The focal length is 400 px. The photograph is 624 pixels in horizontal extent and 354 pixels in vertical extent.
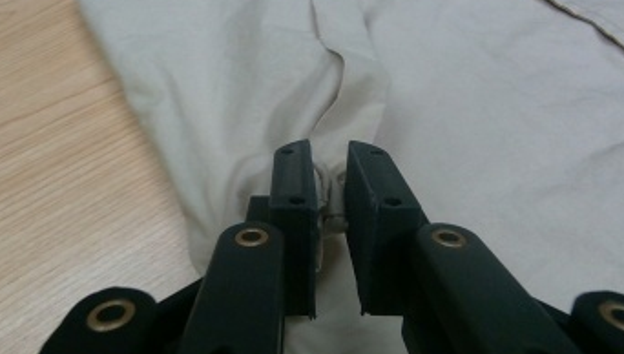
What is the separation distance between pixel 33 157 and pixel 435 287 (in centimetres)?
14.1

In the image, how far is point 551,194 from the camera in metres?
0.129

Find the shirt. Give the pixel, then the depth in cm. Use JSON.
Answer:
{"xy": [497, 79], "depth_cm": 15.0}

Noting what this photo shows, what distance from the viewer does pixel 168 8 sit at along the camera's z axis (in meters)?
0.152

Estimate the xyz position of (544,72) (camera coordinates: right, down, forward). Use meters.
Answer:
(0.087, -0.040, 0.151)

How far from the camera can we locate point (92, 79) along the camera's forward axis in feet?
0.497

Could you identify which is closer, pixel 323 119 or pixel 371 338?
pixel 371 338

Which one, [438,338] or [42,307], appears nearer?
[438,338]

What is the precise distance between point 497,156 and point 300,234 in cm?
8.9

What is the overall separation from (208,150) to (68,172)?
0.061 meters

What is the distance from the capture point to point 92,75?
0.500 feet

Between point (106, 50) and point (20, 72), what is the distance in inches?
1.83

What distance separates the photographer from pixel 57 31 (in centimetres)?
16.3

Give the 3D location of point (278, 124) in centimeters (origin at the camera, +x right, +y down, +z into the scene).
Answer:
(-1.0, -1.6, 12.0)

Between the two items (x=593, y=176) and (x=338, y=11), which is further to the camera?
(x=338, y=11)

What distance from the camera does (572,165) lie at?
0.439 feet

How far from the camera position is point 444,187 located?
0.130m

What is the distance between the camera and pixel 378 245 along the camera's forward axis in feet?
0.255
